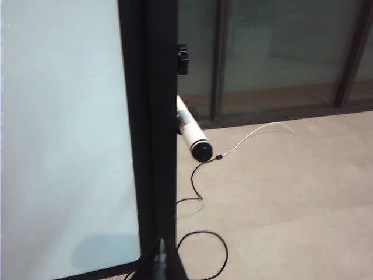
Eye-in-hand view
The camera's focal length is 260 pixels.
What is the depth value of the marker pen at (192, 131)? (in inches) ~7.8in
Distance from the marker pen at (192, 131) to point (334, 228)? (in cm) ~126.0cm
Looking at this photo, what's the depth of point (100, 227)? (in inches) ~10.3in
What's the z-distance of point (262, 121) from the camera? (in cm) ~207.3cm
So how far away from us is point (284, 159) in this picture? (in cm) ~166.9cm
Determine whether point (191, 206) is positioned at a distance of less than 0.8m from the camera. no
